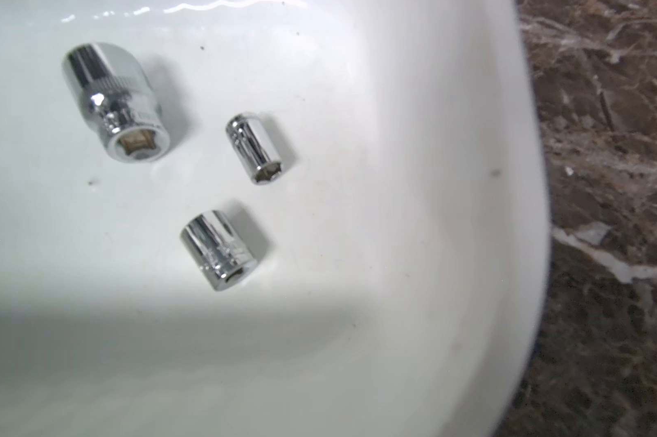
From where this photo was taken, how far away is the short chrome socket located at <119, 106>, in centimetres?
9.0 centimetres
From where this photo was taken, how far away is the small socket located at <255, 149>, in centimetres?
9.9 centimetres
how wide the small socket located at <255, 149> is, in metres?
0.013 metres
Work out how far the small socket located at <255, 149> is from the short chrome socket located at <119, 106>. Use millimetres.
44 millimetres
